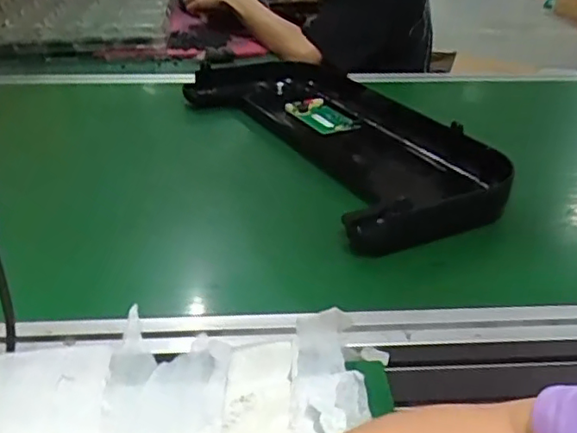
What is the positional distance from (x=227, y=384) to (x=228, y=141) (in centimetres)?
48.1

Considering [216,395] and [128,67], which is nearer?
[216,395]

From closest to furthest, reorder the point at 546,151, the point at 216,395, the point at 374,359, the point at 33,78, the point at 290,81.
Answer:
1. the point at 216,395
2. the point at 374,359
3. the point at 290,81
4. the point at 33,78
5. the point at 546,151

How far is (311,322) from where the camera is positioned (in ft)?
1.421

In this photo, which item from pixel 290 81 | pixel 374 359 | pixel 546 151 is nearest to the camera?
pixel 374 359

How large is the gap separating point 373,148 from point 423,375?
355 mm

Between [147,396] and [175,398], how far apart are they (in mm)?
19

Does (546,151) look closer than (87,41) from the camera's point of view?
No

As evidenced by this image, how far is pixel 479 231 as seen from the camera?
1.900 ft

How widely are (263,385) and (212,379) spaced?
1.35 inches

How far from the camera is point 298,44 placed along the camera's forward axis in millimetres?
1105

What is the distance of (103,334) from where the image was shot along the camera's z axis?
0.452 metres

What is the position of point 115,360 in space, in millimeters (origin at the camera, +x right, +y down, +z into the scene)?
(-117, 98, 416)

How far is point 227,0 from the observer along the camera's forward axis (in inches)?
45.51

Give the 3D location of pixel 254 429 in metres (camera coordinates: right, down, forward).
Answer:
(-0.019, 0.123, 0.356)

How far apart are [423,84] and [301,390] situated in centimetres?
71.3

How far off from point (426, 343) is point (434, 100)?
0.681 meters

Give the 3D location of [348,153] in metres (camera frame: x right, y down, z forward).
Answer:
(0.072, -0.076, 0.732)

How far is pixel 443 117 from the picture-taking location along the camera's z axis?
3.644ft

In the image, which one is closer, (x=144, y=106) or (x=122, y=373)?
(x=122, y=373)

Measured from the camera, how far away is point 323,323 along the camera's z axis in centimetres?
43.7

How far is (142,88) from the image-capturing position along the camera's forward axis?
0.968 m

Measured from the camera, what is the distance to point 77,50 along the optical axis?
3.461 feet
